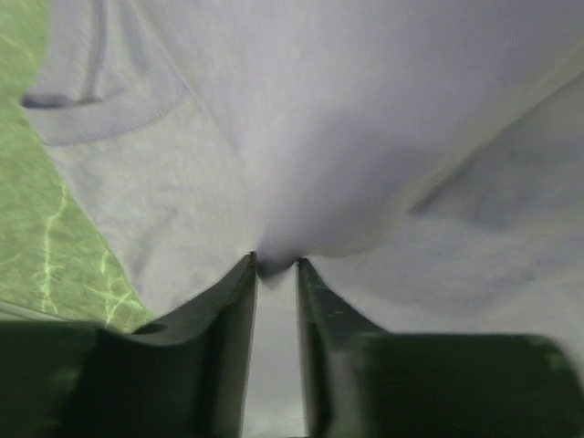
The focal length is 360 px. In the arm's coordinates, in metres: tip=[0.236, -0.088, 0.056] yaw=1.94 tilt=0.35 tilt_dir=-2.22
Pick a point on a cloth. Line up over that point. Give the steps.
Cloth: pixel (392, 141)
Spot straight below the gripper: (297, 206)
Error right in the picture ≈ 0.043 m
Error up in the picture ≈ 0.040 m
Picture right, in the arm's axes = (cos(yaw), sin(yaw)) = (cos(1.94), sin(1.94)) = (-0.361, 0.933)
Picture up, in the arm's axes = (-sin(yaw), cos(yaw)) = (-0.933, -0.361)
Move = error right * picture right + error up * picture up = 0.043 * (-0.361, 0.933) + 0.040 * (-0.933, -0.361) = (-0.053, 0.026) m
New position = tip + move = (0.236, -0.088) + (-0.053, 0.026) = (0.183, -0.062) m
Length of the move = sqrt((-0.053)^2 + 0.026^2) = 0.059 m
Lined up before moving (within 0.02 m)? 0.059 >= 0.02, so no
